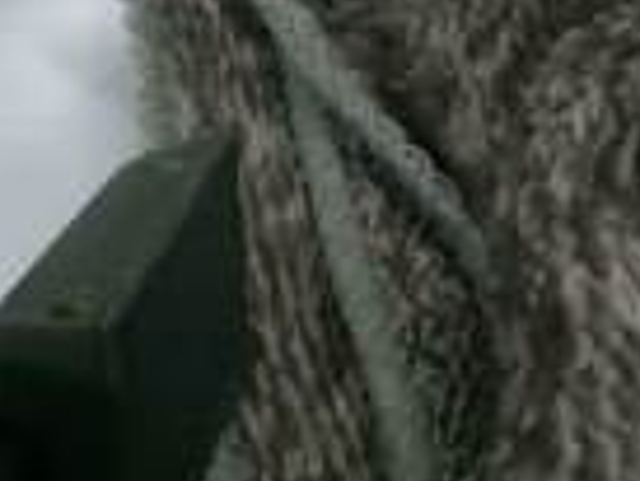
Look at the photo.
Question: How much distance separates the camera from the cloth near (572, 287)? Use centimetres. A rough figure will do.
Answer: ~9 centimetres

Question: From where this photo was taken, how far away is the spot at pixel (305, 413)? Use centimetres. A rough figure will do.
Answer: ~10 centimetres

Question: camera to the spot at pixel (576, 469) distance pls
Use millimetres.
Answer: ~82 millimetres

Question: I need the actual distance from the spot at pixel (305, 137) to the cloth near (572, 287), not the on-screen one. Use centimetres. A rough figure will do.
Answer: ~4 centimetres

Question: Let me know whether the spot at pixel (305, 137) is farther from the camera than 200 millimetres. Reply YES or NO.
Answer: NO

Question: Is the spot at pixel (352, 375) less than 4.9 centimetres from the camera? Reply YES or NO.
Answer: NO

